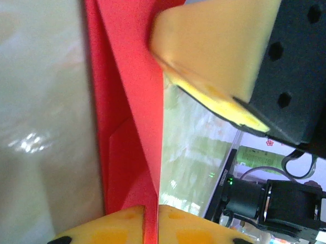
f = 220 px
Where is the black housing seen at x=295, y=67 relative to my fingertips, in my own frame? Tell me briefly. Shift 4.9 centimetres to the right, 5.6 centimetres up and 0.7 centimetres forward.
